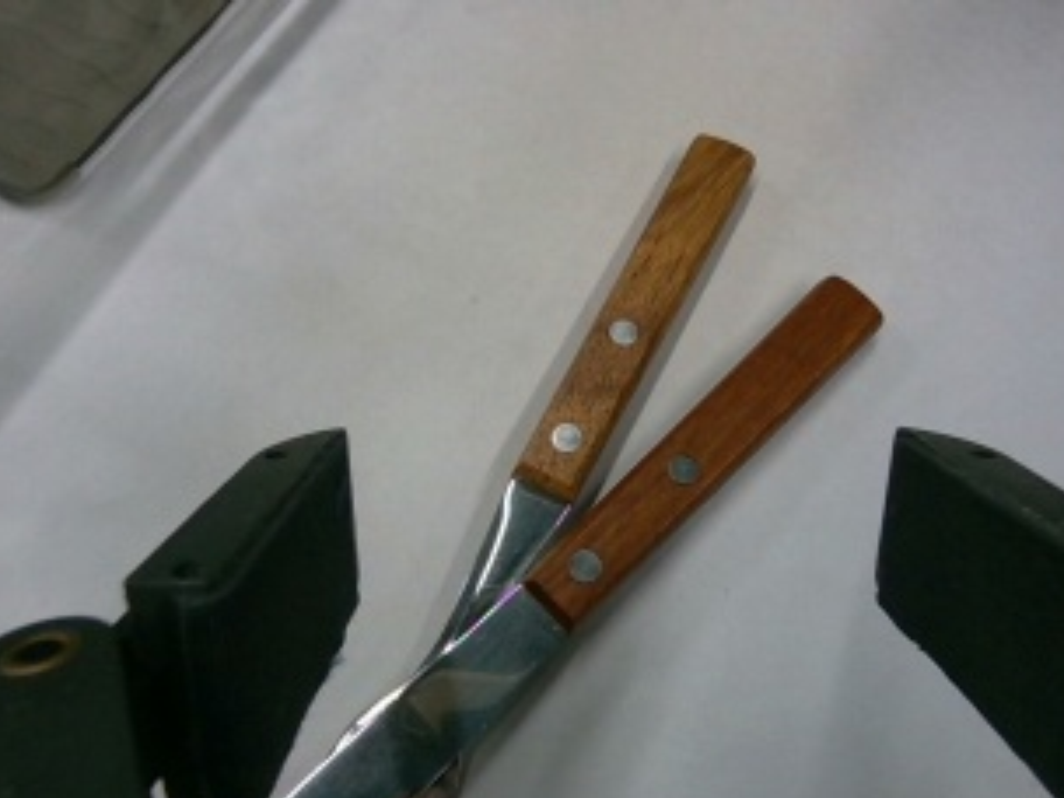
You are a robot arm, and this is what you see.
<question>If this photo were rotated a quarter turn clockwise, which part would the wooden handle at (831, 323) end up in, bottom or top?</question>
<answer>bottom</answer>
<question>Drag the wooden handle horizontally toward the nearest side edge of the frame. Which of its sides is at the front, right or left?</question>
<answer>right</answer>
